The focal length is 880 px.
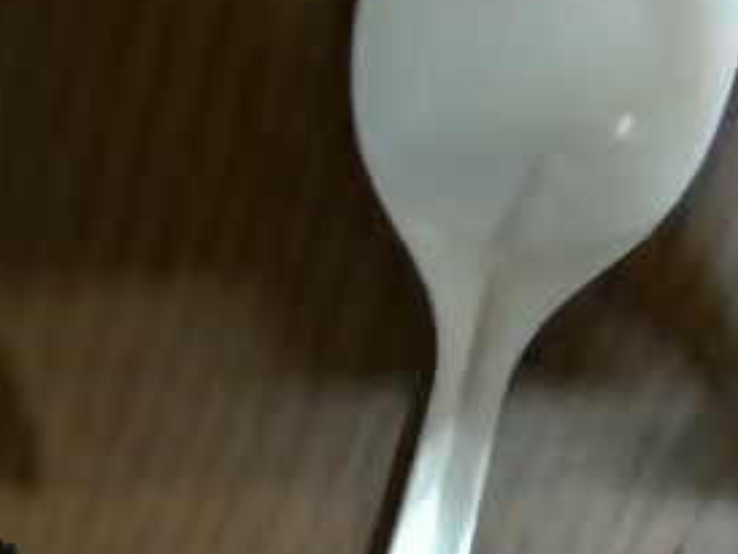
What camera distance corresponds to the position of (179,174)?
95mm

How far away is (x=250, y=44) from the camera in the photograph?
0.090 meters

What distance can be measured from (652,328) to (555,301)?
0.011 m

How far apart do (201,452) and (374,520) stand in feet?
0.074

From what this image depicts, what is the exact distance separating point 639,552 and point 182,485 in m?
0.057

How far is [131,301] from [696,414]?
0.066 meters

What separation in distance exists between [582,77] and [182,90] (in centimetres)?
4.1

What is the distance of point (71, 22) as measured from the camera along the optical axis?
0.297 feet

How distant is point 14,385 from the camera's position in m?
0.106

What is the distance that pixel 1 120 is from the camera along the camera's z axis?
0.095 meters

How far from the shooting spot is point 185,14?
8.9cm

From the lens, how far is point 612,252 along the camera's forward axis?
93 mm

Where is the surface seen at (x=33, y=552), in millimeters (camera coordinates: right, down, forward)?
(-43, 35, 114)

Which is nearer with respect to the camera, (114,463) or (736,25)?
(736,25)

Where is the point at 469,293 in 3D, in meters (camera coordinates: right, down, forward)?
(0.011, 0.002, 0.096)

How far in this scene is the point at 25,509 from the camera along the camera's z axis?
0.112m

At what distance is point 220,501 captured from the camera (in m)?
0.109

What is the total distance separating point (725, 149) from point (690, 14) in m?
0.014

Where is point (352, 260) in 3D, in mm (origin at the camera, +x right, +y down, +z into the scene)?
(-2, -2, 97)

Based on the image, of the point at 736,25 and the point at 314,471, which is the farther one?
the point at 314,471
